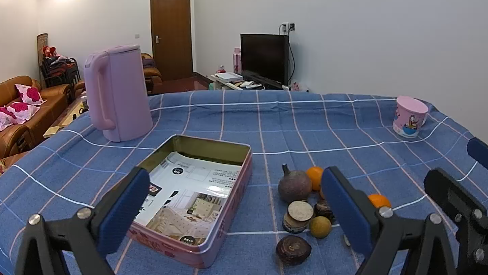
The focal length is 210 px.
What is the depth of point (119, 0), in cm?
335.1
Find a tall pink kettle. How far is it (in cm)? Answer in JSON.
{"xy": [118, 105], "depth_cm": 41.2}
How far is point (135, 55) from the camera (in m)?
0.427
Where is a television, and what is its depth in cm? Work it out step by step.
Pixel: (265, 54)
Edges: (264, 34), (264, 79)
Span in pixels = 79 - 34 = 45 px
Actual span ≈ 44.4 cm
Depth = focal length * actual span / span in pixels = 210 * 44.4 / 45 = 207.2 cm
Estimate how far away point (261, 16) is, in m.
2.093
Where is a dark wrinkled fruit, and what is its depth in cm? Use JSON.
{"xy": [293, 250], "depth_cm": 17.2}
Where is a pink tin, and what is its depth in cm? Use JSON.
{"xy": [198, 253], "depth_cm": 16.0}
